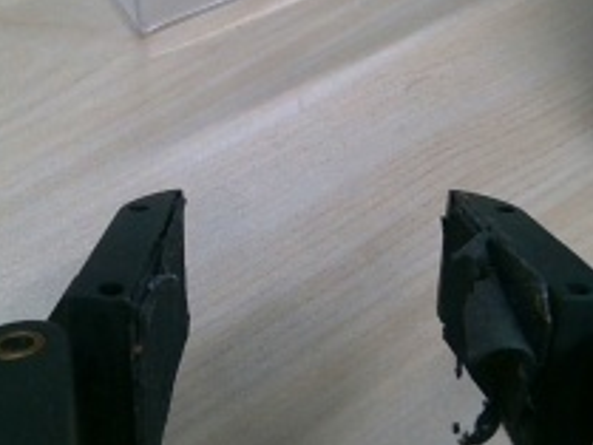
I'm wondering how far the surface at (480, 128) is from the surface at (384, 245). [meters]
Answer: Straight line: 0.044 m.
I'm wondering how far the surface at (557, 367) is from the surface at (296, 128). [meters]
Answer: Straight line: 0.093 m.
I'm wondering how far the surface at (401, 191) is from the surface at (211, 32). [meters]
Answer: Straight line: 0.066 m.
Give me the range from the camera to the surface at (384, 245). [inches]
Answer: 5.5 in or so.
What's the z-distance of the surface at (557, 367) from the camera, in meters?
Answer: 0.074 m, roughly.
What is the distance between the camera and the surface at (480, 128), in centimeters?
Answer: 16.0 cm, roughly.
